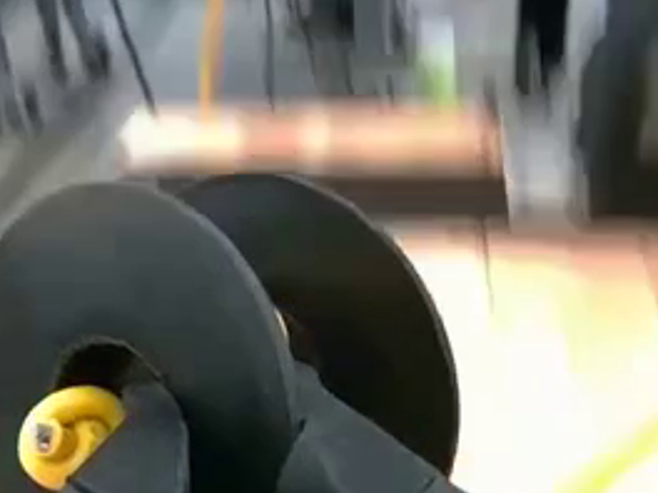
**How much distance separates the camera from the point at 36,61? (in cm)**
Its depth is about 282.0 centimeters.

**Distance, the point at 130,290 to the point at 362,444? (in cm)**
About 3.4 centimeters.

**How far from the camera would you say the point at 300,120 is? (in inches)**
28.7 inches.

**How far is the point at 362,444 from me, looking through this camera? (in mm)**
Looks like 84 millimeters.

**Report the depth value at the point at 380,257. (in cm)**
Approximately 11.7 centimeters.

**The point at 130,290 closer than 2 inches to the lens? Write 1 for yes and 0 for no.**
0

